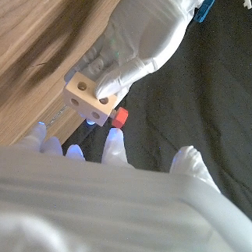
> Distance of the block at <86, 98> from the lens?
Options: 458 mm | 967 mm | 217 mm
217 mm
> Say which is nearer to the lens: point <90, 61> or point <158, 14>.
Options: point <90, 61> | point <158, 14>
point <158, 14>
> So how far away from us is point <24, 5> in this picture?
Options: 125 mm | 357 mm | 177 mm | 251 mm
177 mm
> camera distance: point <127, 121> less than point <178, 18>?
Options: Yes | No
No
